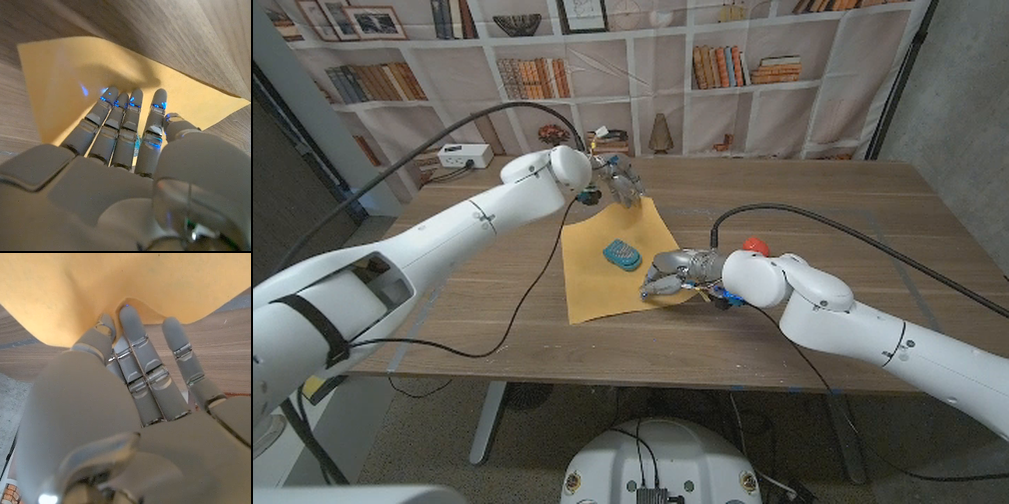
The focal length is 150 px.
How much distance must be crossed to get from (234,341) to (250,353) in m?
0.041

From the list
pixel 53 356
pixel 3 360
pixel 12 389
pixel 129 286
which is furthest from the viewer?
pixel 12 389

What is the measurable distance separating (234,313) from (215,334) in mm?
41

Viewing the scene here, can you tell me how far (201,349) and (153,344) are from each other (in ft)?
0.274

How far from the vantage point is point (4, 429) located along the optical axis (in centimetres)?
74.9

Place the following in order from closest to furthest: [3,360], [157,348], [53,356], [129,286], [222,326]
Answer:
1. [129,286]
2. [222,326]
3. [157,348]
4. [53,356]
5. [3,360]

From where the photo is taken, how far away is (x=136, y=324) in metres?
0.119

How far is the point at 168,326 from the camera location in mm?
125

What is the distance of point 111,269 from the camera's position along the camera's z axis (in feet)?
0.431

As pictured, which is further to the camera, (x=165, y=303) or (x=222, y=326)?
(x=222, y=326)

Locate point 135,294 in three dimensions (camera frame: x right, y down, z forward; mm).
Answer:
(9, -71, 144)

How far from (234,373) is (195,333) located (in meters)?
0.141

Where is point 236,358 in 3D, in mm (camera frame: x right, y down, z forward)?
(195, -33, 278)

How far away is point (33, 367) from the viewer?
53.5 cm

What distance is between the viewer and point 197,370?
112 mm

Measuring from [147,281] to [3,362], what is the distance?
0.621 meters

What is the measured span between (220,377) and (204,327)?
0.494 feet

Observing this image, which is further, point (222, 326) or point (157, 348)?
point (157, 348)

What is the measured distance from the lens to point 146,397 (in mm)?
112

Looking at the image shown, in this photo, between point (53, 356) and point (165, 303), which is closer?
point (165, 303)

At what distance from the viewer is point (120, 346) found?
12.7 centimetres

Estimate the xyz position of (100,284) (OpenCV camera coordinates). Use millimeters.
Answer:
(-21, -74, 135)

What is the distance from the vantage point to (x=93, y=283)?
0.133m
